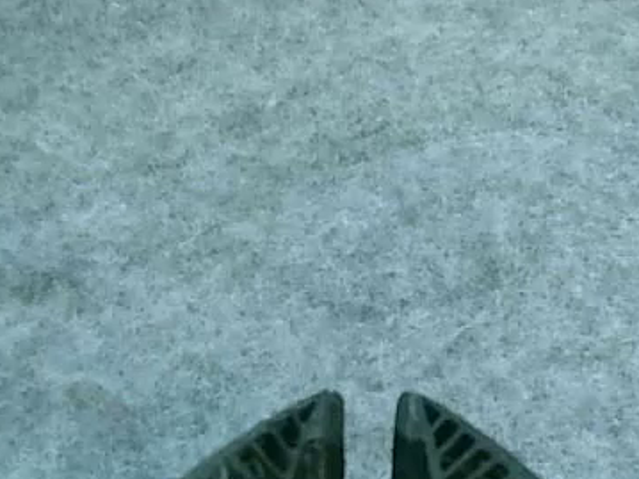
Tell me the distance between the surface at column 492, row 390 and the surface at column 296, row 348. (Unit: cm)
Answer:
Roughly 4.3 cm.
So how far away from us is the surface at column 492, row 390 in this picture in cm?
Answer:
Roughly 16.8 cm.
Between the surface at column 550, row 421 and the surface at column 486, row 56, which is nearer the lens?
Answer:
The surface at column 550, row 421.
